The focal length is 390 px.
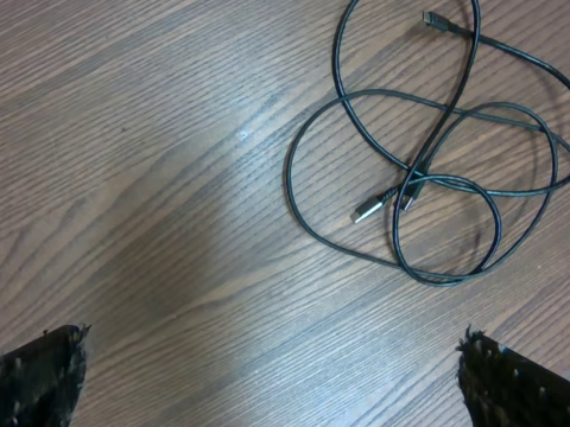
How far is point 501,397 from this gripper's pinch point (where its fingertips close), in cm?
5.0

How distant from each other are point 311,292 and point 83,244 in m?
0.20

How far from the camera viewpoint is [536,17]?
13.94 inches

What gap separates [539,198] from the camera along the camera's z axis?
37.1 cm

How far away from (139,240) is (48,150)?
0.328 ft

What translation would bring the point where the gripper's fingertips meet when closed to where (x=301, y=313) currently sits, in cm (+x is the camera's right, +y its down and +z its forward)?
(1.7, 5.5, 24.7)

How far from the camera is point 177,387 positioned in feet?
1.08

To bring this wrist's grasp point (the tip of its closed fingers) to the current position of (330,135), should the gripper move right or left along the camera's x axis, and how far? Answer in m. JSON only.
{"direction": "right", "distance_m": 0.042}

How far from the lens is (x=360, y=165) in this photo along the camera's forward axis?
1.115ft

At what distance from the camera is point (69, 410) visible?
8.9 centimetres

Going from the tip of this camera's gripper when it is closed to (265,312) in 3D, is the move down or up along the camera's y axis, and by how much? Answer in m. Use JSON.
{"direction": "down", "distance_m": 0.053}

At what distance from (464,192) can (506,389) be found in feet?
1.02

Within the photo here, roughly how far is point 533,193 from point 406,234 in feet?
0.41

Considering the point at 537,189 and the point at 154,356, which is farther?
the point at 537,189

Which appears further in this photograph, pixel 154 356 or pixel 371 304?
pixel 371 304

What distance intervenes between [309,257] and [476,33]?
0.804 feet

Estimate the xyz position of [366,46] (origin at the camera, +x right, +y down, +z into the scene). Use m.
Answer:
(0.070, -0.143, 0.332)

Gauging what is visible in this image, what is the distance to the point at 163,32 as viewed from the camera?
306mm

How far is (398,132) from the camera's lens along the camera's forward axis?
343mm

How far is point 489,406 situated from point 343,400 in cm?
30.2

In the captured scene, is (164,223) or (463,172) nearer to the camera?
(164,223)

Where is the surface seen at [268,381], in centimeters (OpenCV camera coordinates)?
(-1.5, 15.0, 34.3)

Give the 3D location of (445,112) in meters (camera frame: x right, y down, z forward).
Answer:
(0.144, -0.091, 0.347)

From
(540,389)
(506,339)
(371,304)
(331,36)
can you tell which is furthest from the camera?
(506,339)

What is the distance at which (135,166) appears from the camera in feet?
1.02

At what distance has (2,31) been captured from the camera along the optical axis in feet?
0.94

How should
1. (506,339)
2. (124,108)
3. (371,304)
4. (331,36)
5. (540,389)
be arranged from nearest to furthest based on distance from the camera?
(540,389), (124,108), (331,36), (371,304), (506,339)
